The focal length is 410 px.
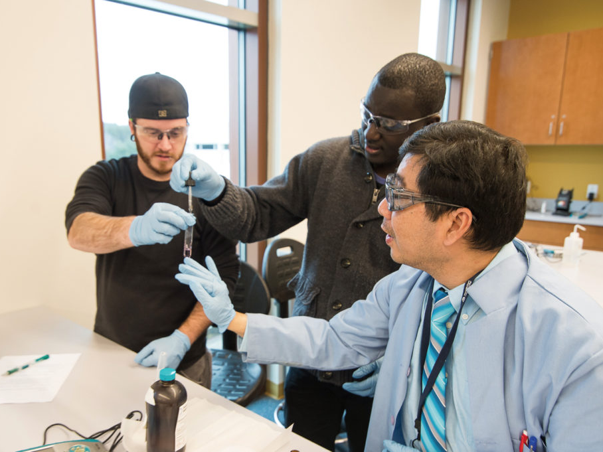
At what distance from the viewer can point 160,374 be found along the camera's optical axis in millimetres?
855

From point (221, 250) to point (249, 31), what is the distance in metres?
1.45

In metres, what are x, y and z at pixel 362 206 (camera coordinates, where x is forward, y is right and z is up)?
(1.41, 0.21, 0.07)

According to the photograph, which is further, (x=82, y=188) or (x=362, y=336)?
(x=82, y=188)

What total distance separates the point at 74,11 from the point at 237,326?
56.0 inches

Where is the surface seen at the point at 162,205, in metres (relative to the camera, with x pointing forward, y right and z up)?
(1.29, -0.43, 0.06)

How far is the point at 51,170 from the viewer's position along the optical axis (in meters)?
1.69

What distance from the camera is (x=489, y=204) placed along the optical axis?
0.89 m

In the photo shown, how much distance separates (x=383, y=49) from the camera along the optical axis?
301 centimetres

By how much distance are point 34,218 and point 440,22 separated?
421cm

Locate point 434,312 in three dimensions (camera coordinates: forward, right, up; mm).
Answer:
(1055, 343, -224)

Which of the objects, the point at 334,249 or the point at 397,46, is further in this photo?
the point at 397,46

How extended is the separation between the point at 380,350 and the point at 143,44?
185 centimetres

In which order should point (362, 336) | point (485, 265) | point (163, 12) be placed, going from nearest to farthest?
1. point (485, 265)
2. point (362, 336)
3. point (163, 12)

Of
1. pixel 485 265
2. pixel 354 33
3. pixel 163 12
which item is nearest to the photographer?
pixel 485 265

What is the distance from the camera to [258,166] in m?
2.50

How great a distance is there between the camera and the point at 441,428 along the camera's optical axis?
95cm

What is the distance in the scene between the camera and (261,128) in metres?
2.48

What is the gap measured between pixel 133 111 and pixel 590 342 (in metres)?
1.47

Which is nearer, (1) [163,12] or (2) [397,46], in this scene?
(1) [163,12]

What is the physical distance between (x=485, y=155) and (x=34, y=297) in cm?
179

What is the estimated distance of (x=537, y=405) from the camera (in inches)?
32.1

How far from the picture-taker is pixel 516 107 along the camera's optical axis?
4.55 meters
